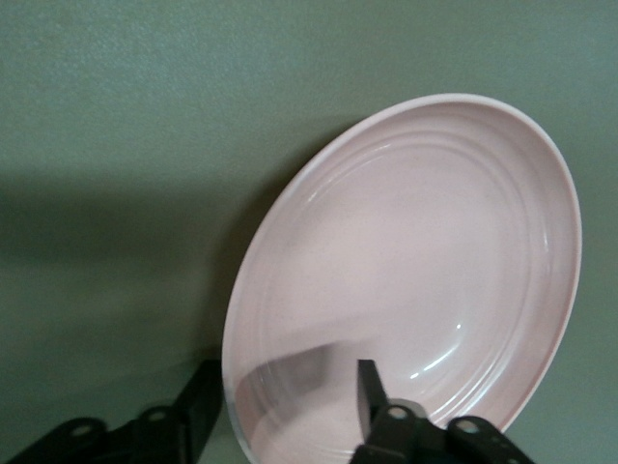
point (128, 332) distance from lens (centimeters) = 14
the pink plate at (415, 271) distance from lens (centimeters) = 19
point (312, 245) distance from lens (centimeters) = 16
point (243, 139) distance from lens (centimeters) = 14
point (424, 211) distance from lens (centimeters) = 18
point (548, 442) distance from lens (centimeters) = 29
